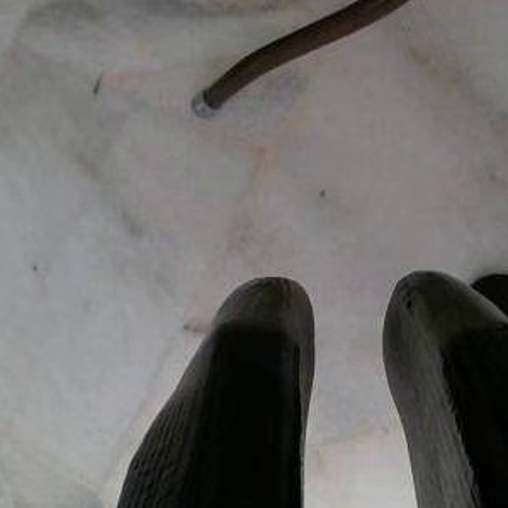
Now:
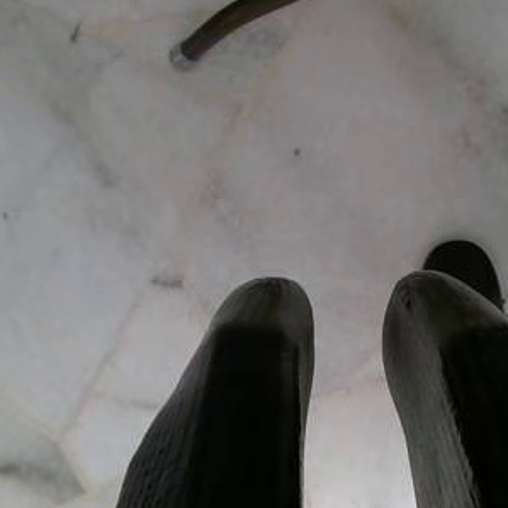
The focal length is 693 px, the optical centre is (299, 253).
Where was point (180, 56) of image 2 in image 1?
[202, 105]
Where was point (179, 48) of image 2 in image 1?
[200, 96]
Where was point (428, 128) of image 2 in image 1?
[453, 164]
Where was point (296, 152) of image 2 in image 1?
[322, 193]
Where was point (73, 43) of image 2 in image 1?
[96, 95]
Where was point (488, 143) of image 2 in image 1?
out of view
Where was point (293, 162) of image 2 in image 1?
[319, 203]
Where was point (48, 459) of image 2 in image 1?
out of view
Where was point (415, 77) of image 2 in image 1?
[437, 114]
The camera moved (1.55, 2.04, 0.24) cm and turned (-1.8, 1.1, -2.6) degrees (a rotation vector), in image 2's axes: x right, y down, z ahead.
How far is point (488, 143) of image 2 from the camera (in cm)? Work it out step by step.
In image 1: out of view, so can't triangulate
Depth: about 65.4 cm
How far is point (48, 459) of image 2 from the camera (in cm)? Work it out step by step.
In image 1: out of view, so can't triangulate
Depth: about 72.6 cm
